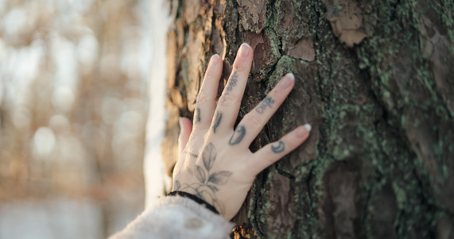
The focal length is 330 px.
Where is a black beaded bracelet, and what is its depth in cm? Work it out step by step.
Position in the image: (194, 199)
Opposite edges: (172, 191), (219, 212)
Span in pixels = sqrt((219 - 172)^2 + (212 - 191)^2) = 51 px
Real span: about 5.7 cm
Depth = focal length * real span / span in pixels = 330 * 5.7 / 51 = 36.9 cm
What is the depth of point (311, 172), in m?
0.34
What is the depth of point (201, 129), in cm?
40.4
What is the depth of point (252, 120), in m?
0.36
